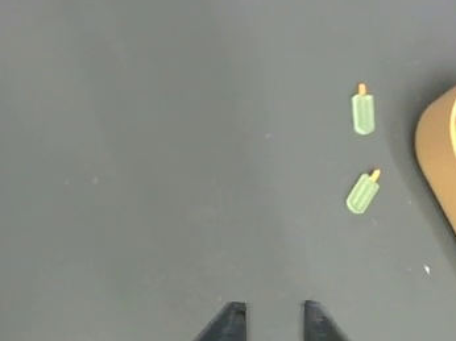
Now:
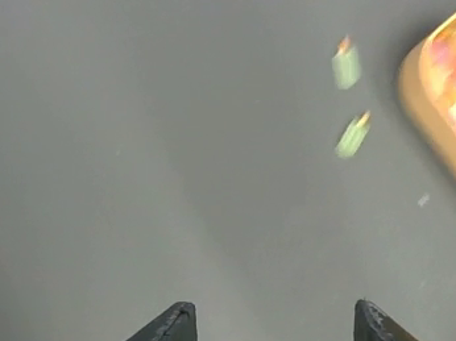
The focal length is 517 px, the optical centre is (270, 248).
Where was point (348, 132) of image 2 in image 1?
[359, 185]
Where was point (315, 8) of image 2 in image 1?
[336, 42]
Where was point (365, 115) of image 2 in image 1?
[375, 171]
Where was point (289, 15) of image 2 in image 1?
[308, 44]
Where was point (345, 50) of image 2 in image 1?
[364, 93]
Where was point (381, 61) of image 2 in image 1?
[398, 110]
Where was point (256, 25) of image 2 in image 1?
[272, 50]
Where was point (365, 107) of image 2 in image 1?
[375, 164]
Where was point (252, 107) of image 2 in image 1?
[259, 144]
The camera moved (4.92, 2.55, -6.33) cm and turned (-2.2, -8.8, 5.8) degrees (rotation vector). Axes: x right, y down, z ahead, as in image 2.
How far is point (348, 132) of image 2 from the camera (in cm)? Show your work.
Same point in image 1: (359, 185)
Lens distortion: small
Without the rotation = (359, 185) rotated by (2.2, 8.8, -5.8) degrees = (436, 149)
Parallax in x = 436 − 348 = 88 px
Pixels from centre = 436 − 270 = 166 px
Depth = (focal length × move right − pixels from centre × move ahead) / parallax = (517 × 4.92 − 166 × (-6.33)) / 88 = (2543.64 − (-1050.78)) / 88 = 3594.42 / 88 = 40.8 cm
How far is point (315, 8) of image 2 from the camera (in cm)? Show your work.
Same point in image 1: (336, 42)
Lens distortion: small
Without the rotation = (336, 42) rotated by (2.2, 8.8, -5.8) degrees = (397, 2)
Parallax in x = 397 − 315 = 82 px
Pixels from centre = 397 − 270 = 127 px
Depth = (focal length × move right − pixels from centre × move ahead) / parallax = (517 × 4.92 − 127 × (-6.33)) / 82 = (2543.64 − (-803.91)) / 82 = 3347.55 / 82 = 40.8 cm
